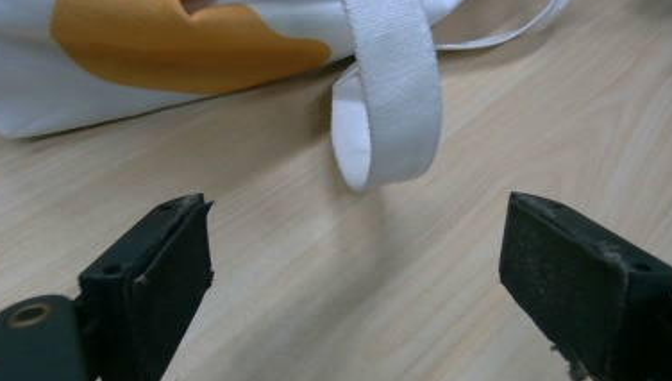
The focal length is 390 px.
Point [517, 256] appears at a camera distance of 4 inches.
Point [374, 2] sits 4 inches from the camera.
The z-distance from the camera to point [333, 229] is 6 inches.
